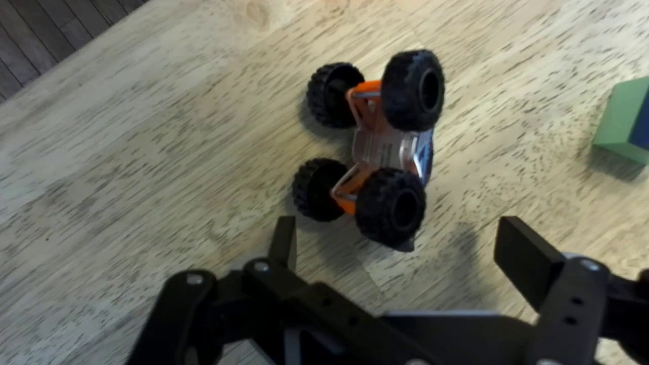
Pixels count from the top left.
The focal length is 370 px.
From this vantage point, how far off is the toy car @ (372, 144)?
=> Its depth is about 15.0 cm.
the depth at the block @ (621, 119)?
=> The depth is 16.9 cm.
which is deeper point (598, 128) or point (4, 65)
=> Point (4, 65) is the farther one.
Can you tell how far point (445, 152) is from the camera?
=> 17.6 cm or so.
